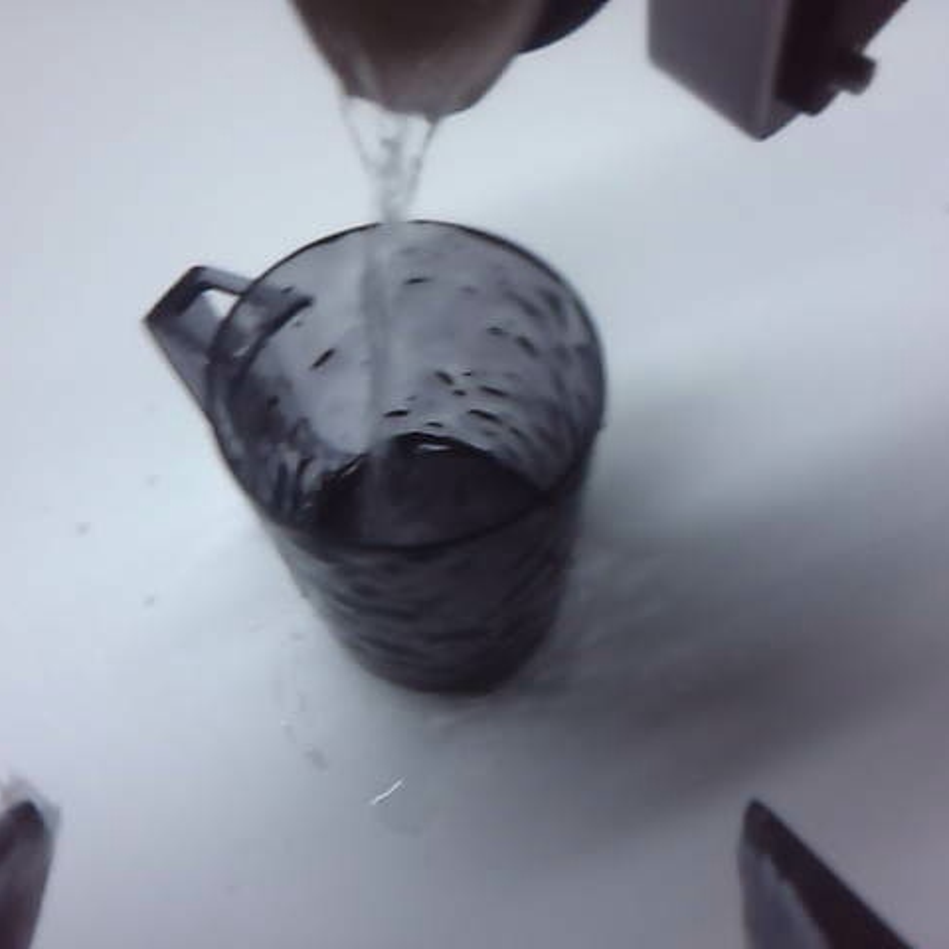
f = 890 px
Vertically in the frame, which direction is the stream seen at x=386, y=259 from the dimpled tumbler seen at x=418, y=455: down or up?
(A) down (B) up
B
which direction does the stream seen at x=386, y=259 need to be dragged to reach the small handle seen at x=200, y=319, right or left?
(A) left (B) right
A
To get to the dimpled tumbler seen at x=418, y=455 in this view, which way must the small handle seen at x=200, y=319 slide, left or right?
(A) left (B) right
B
